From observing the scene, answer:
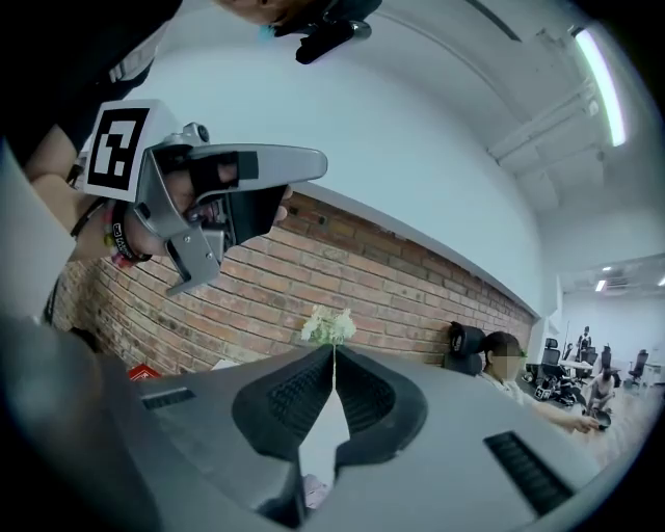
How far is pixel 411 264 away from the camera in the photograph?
2.330ft

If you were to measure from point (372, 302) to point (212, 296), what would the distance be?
2.064 ft

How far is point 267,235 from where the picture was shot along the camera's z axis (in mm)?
567

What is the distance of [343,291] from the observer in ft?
2.022

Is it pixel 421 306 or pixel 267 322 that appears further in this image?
pixel 421 306

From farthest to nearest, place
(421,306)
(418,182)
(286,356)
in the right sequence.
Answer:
(421,306)
(418,182)
(286,356)

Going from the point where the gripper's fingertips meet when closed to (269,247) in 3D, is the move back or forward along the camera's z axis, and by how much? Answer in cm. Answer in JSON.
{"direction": "forward", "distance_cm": 45.7}

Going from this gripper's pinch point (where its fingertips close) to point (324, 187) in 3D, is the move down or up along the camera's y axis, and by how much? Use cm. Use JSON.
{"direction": "up", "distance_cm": 31.7}

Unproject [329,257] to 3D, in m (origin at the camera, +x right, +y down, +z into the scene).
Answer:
(-0.018, -0.035, 0.617)

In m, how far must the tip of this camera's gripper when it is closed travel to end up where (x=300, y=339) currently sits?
0.510

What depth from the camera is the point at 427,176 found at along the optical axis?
0.635 meters

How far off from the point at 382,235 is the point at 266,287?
20.97 inches

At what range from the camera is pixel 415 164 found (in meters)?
0.625

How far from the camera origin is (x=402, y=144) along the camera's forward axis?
0.629 meters

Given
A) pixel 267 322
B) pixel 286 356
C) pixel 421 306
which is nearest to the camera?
pixel 286 356

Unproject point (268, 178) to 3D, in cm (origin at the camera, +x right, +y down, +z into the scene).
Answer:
(-4.7, -6.3, 9.9)

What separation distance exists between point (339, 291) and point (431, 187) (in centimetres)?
64.6

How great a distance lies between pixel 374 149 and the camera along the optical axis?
0.577 metres

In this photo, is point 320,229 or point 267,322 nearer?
point 267,322

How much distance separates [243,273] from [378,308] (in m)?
0.557

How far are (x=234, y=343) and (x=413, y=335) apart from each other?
77.3 centimetres

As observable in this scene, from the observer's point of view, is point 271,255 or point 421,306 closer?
point 271,255

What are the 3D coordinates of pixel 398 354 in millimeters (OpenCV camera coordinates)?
(299, 415, 647)

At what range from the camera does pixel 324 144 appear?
52.8 cm

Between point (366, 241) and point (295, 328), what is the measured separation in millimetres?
453

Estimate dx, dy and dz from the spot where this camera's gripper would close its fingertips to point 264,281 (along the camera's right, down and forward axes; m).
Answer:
(-0.249, 0.002, 0.439)

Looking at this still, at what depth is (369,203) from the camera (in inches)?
20.61
